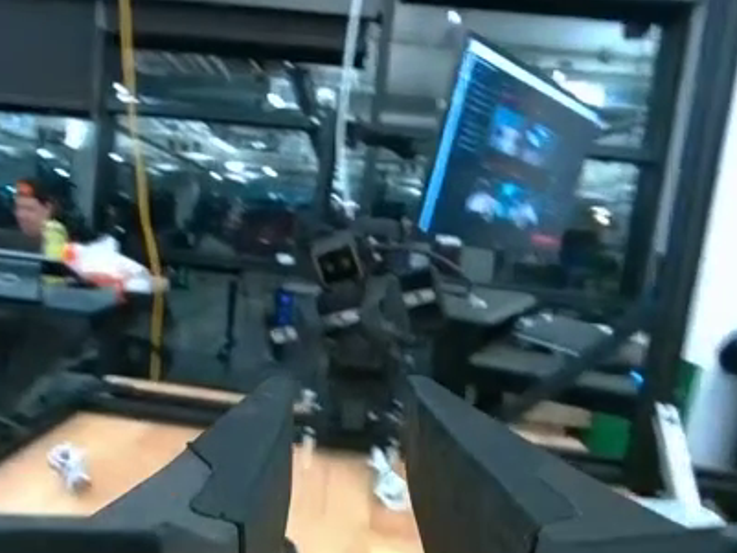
**How much further from the lens than the point at column 504, row 421 is the point at column 217, row 329 (m)? No need to be exact. Just the number.**
2.7

**Going by depth from the camera, is the point at column 21, row 30 the nearer one relative to the point at column 74, row 291? Reply YES or NO.**
NO

**Range to the point at column 646, row 83 (m)? No need to be exact. Just the number.**
3.4

**What's the z-distance of the point at column 65, row 151 from the camera (m)? No need to be exact. Just the number.**
3.2

**The point at column 261, row 221 — depth (m)? No need to be exact. Just the number.**
3.6

**Could you tell me how far apart the point at column 646, row 83 and the point at column 217, row 329 really are (m)? No need to be exact. Just the number.**
2.7

